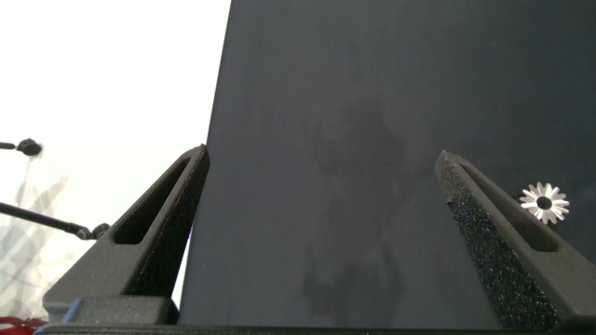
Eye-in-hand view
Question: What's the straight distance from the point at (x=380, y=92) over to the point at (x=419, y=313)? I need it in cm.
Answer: 31.5

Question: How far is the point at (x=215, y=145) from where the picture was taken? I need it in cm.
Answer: 50.5

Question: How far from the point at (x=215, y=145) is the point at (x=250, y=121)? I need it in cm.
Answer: 7.0

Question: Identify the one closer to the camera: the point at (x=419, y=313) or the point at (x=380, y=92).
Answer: point at (x=419, y=313)

